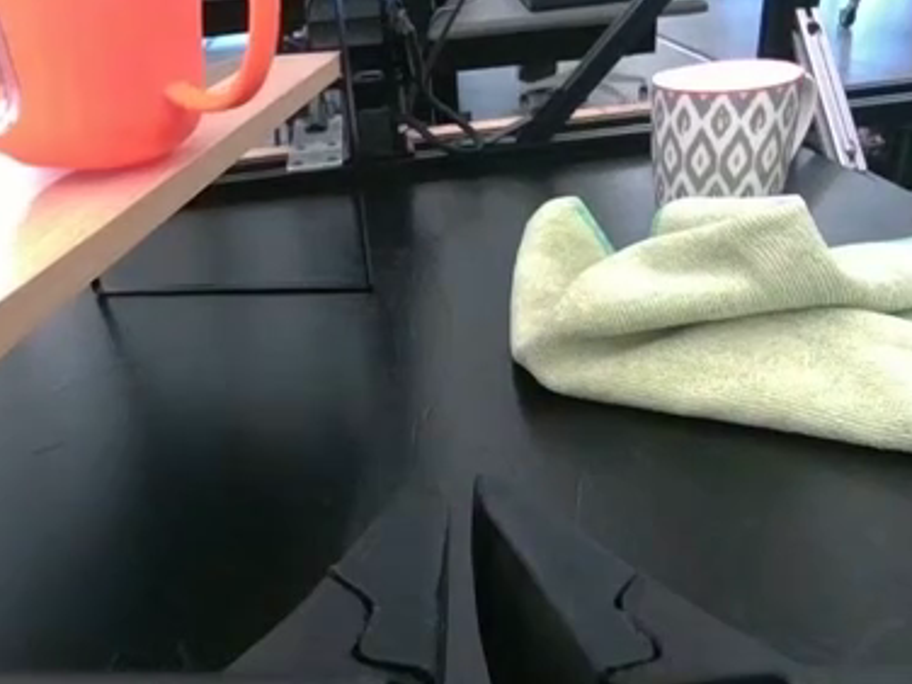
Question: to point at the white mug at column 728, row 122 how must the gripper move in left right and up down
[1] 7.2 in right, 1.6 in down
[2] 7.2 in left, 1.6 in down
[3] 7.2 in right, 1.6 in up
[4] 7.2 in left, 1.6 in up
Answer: [3]

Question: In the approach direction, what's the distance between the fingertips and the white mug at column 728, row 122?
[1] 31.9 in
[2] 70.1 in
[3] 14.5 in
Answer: [3]

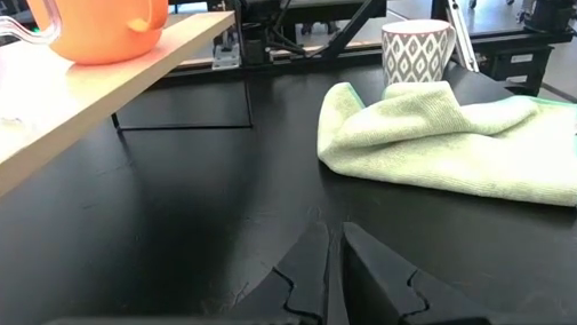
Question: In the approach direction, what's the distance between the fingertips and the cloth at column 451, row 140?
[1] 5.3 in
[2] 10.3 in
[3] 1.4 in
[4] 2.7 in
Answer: [2]

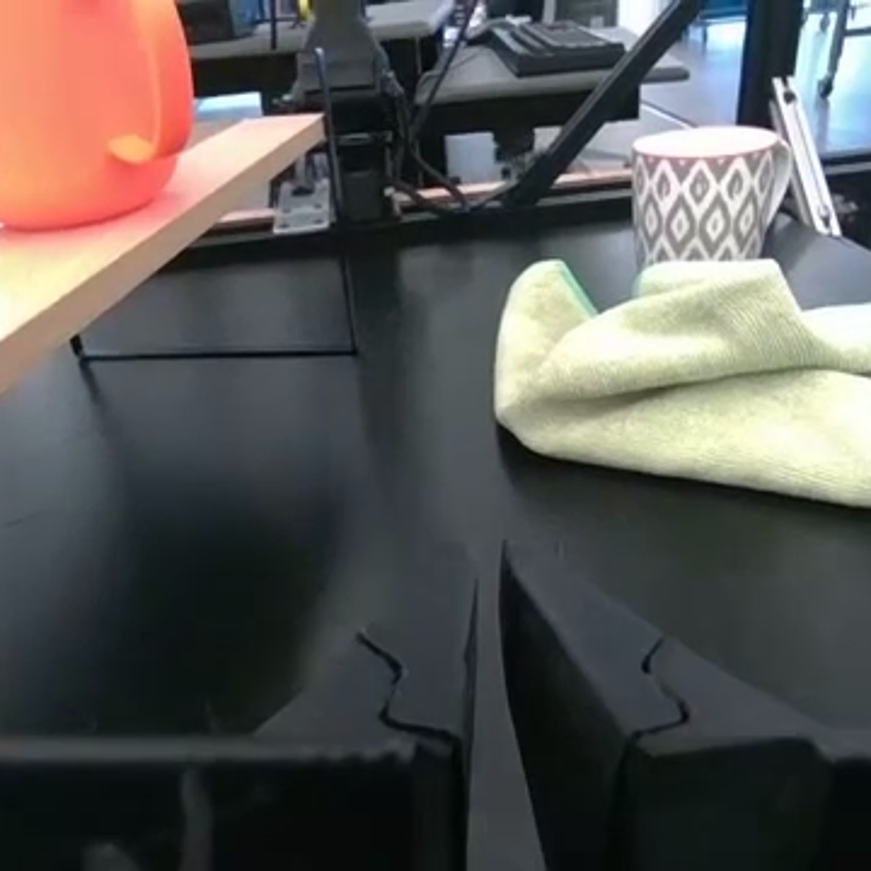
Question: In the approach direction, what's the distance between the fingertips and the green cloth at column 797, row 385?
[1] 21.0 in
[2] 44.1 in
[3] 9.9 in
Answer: [3]

